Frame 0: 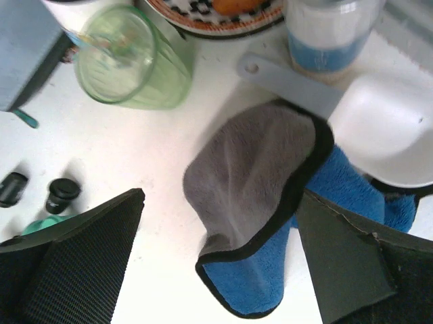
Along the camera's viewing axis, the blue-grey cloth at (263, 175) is 17.9 cm out.
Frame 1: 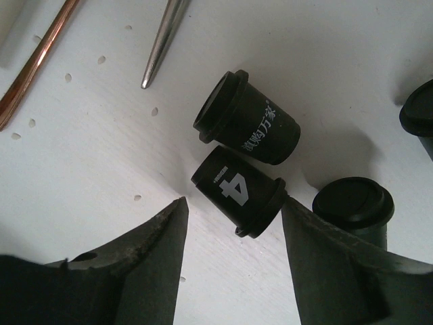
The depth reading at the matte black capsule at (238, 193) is 12.4 cm.
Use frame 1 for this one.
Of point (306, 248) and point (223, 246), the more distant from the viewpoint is point (223, 246).
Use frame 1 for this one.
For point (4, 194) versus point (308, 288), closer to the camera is point (308, 288).
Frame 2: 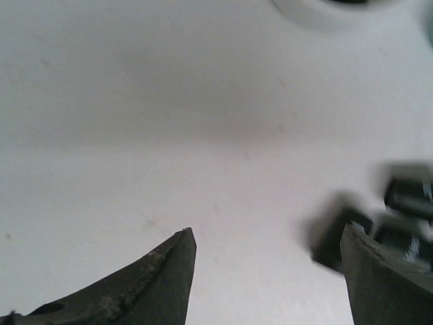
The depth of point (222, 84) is 25.2 cm.
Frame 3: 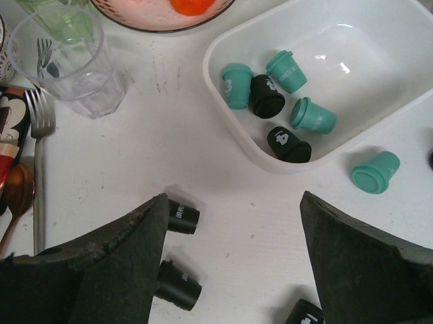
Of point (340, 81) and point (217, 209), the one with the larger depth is point (340, 81).
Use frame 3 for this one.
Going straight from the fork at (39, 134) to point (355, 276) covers 33.4 cm.
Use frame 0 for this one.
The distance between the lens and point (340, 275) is 9.3 cm.
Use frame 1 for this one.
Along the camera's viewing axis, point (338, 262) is 7.5 cm out.
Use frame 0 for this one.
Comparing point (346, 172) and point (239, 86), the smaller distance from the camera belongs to point (346, 172).
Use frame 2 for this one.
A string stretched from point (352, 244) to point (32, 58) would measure 23.6 cm.
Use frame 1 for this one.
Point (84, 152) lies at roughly 15.6 cm from the camera.
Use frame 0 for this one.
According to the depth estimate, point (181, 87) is 27.0 cm from the camera.
